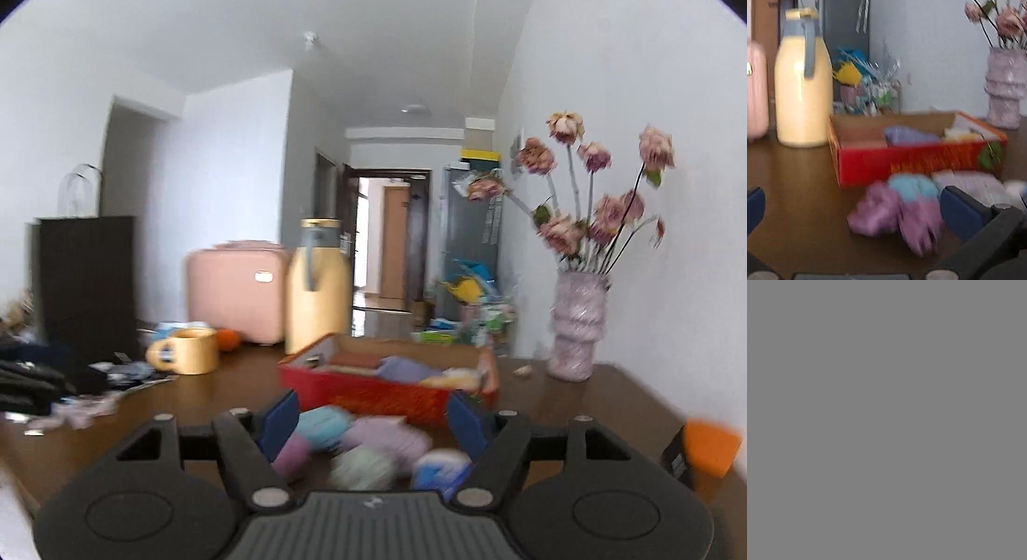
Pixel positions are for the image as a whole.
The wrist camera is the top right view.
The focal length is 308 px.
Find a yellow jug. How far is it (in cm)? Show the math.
Position in the image: (803, 90)
Endpoints: (774, 78), (832, 76)
Size in pixels = √((832 − 774)² + (78 − 76)²) = 58 px
Real size ≈ 13.4 cm
Depth = focal length × real size ÷ size in pixels = 308 × 13.4 ÷ 58 = 71.2 cm
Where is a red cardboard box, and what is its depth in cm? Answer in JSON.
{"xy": [917, 164], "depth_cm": 51.3}
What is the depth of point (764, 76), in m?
0.699
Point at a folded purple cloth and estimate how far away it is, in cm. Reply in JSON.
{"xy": [907, 134], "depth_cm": 66.3}
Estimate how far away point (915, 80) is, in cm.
212.8
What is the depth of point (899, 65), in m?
2.447
